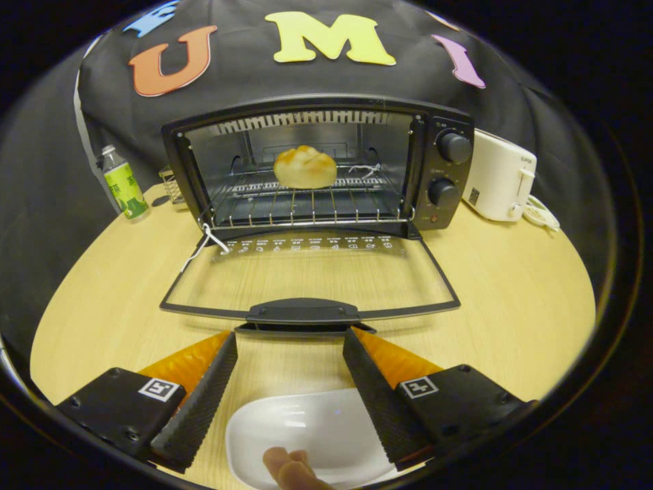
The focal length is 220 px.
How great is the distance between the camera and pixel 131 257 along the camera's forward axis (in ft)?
0.846

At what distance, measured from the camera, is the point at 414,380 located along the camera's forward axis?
7.2cm

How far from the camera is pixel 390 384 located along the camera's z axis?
77 mm

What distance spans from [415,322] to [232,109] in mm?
277

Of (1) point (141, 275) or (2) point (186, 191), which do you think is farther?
(1) point (141, 275)

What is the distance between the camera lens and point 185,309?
0.472ft

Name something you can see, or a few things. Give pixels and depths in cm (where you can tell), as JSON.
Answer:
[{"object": "white dish", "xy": [311, 432]}, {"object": "white string", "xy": [209, 235]}, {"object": "black toaster oven", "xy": [447, 170], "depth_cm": 20.1}, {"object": "small wire holder", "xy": [174, 185]}, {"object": "round golden bread roll", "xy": [305, 167], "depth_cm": 21.0}, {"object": "wire rack", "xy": [305, 204]}]

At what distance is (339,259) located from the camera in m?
0.257

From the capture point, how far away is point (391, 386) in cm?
7.6

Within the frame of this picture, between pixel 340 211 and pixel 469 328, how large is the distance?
20.9cm

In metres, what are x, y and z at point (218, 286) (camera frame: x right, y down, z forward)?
(-0.117, 0.053, 0.221)

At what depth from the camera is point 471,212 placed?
35.2cm

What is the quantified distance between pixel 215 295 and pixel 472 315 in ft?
0.916

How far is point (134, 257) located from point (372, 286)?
35.5 centimetres

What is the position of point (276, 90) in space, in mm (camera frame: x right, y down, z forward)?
(-102, -454, 421)

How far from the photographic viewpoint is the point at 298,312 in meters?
0.148

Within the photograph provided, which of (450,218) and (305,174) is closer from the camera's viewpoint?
(305,174)

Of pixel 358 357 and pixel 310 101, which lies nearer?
pixel 358 357
